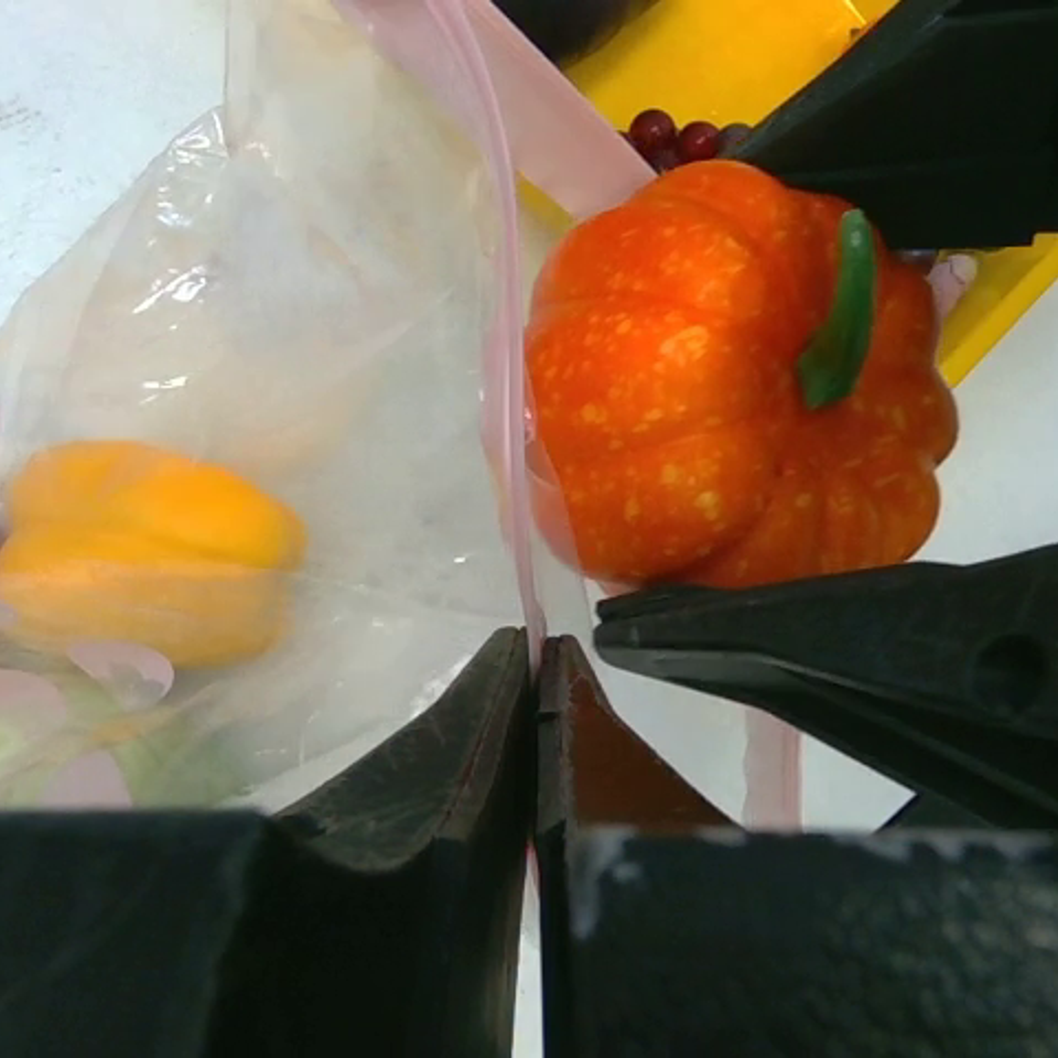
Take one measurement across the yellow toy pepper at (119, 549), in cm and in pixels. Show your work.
Actual span ≈ 9.0 cm
Edge pixels: (9, 528), (282, 581)
Apparent span = √((282 − 9)² + (581 − 528)²) = 278 px
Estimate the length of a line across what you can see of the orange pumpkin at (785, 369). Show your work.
Actual span ≈ 6.8 cm
Edge pixels: (529, 385), (934, 361)
Apparent span = √((934 − 529)² + (385 − 361)²) = 406 px
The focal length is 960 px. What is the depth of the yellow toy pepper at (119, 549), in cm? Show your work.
Depth = focal length × actual span / apparent span = 960 × 9.0 / 278 = 31.1 cm
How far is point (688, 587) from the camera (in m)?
0.144
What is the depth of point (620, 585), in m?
0.152
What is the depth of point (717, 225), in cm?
13.9
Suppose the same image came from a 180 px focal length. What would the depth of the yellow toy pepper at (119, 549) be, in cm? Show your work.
Depth = focal length × actual span / apparent span = 180 × 9.0 / 278 = 5.8 cm
